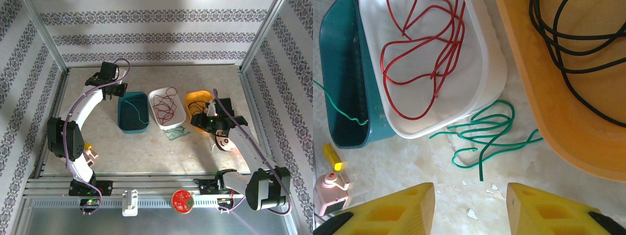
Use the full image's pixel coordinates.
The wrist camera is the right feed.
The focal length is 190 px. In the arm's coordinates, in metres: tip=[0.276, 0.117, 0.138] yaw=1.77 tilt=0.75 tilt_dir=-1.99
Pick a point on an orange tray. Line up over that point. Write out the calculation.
Orange tray: at (548, 123)
Spot straight below the gripper: (546, 149)
Error right in the picture ≈ 0.018 m
Error up in the picture ≈ 0.031 m
Picture right, in the arm's axes = (cos(yaw), sin(yaw)) = (cos(1.77), sin(1.77)) = (-0.198, 0.980)
Picture up, in the arm's axes = (-sin(yaw), cos(yaw)) = (-0.980, -0.198)
Move = error right * picture right + error up * picture up = 0.018 * (-0.198, 0.980) + 0.031 * (-0.980, -0.198) = (-0.034, 0.012) m
Target = tip + move = (0.276, 0.117) + (-0.034, 0.012) = (0.242, 0.129) m
Length of the move = sqrt((-0.034)^2 + 0.012^2) = 0.036 m
Lined up before the move (within 0.02 m)? 0.036 >= 0.02, so no
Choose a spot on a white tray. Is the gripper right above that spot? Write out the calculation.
White tray: at (484, 93)
Spot straight below the gripper: (546, 149)
Error right in the picture ≈ -0.035 m
Error up in the picture ≈ 0.054 m
Picture right, in the arm's axes = (cos(yaw), sin(yaw)) = (cos(1.77), sin(1.77)) = (-0.198, 0.980)
Picture up, in the arm's axes = (-sin(yaw), cos(yaw)) = (-0.980, -0.198)
Move = error right * picture right + error up * picture up = -0.035 * (-0.198, 0.980) + 0.054 * (-0.980, -0.198) = (-0.046, -0.045) m
Target = tip + move = (0.276, 0.117) + (-0.046, -0.045) = (0.230, 0.072) m
Length of the move = sqrt((-0.046)^2 + (-0.045)^2) = 0.064 m
Lined up (within 0.02 m)? 0.064 >= 0.02, so no
